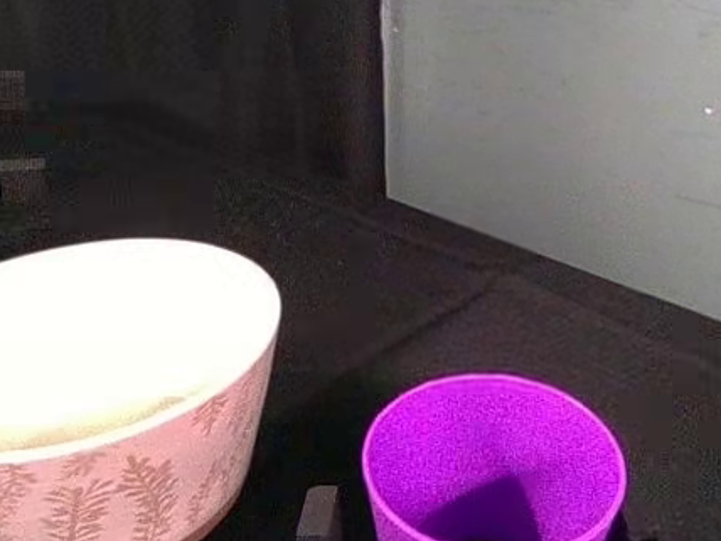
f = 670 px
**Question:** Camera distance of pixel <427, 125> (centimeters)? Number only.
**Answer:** 86

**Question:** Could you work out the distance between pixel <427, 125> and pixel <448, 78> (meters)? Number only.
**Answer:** 0.07

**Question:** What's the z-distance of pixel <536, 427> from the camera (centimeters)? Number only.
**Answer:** 18

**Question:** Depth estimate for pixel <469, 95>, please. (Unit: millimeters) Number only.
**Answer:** 797

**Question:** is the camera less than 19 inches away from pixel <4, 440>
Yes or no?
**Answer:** yes

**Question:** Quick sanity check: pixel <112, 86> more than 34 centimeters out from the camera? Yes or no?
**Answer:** yes

